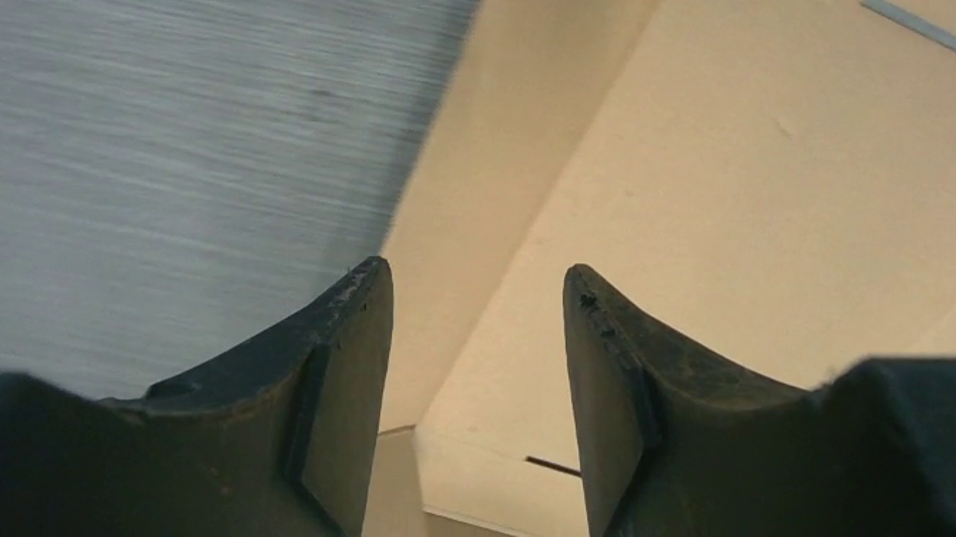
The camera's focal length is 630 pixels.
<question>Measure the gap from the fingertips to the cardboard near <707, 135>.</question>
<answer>120 mm</answer>
